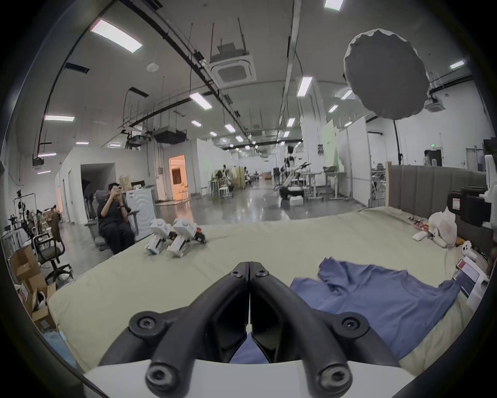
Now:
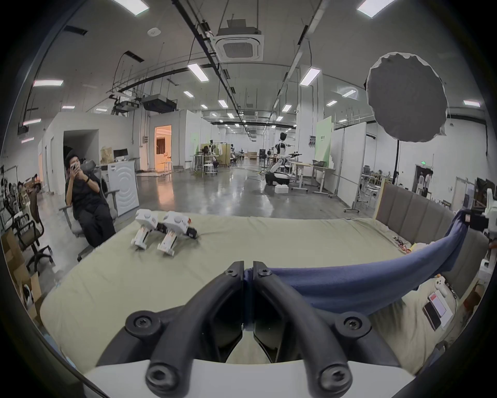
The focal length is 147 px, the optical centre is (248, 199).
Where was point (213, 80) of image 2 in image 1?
[216, 106]
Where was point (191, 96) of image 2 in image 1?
[199, 124]
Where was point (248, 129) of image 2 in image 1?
[259, 150]
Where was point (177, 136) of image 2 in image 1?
[191, 165]
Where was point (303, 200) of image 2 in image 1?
[320, 208]
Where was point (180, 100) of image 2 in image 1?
[189, 129]
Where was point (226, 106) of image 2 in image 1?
[233, 130]
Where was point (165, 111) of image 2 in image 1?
[176, 142]
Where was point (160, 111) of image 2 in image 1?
[172, 142]
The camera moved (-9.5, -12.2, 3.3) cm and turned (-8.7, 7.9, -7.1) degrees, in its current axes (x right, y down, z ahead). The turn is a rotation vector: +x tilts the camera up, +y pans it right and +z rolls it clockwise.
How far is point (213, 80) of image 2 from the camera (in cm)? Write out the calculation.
Same point in image 1: (216, 106)
Lens distortion: too large to triangulate
Depth ~ 485.2 cm
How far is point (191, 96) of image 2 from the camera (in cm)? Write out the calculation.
Same point in image 1: (199, 124)
Lens distortion: too large to triangulate
Depth ~ 554.0 cm
